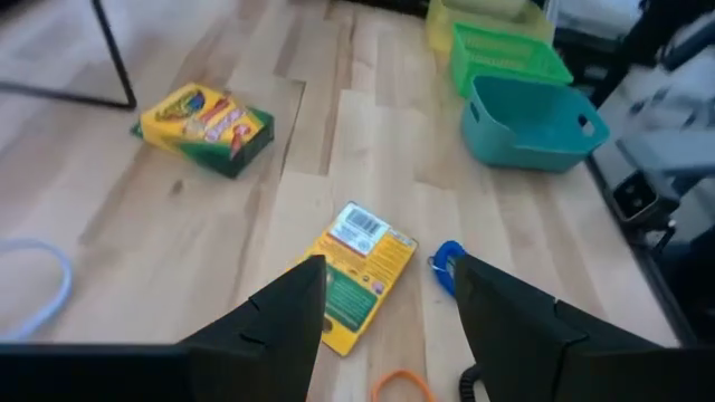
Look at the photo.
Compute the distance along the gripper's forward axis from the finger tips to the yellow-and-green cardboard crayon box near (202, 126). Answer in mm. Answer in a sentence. It's 236 mm.
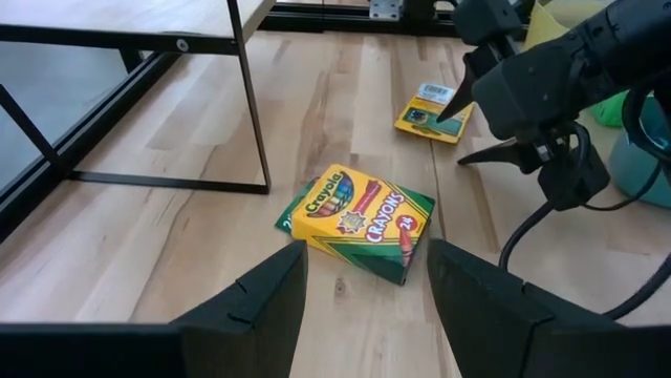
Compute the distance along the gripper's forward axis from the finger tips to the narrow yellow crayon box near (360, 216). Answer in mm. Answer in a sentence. It's 146 mm.
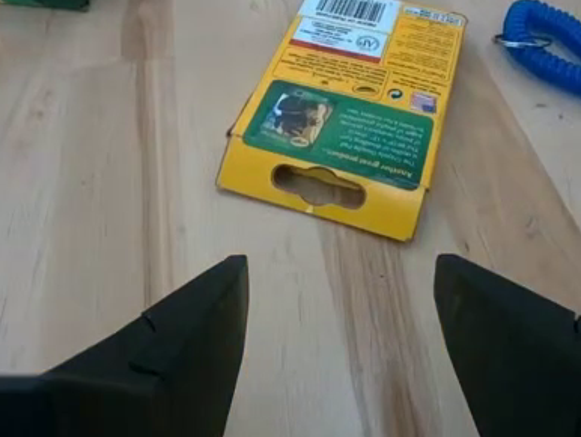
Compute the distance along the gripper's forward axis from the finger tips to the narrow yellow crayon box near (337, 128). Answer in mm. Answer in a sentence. It's 73 mm.
